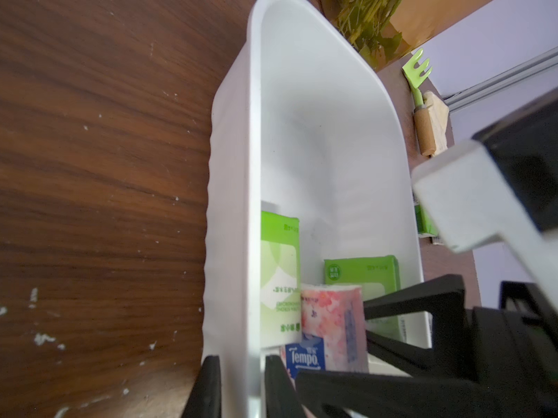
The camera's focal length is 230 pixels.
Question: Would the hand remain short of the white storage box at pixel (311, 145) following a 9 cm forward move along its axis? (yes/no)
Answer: yes

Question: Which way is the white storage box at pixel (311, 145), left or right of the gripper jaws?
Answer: Right, I think.

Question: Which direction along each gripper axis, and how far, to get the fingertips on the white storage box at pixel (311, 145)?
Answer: You'd move 6.1 cm right, 5.1 cm up and 17.0 cm forward.

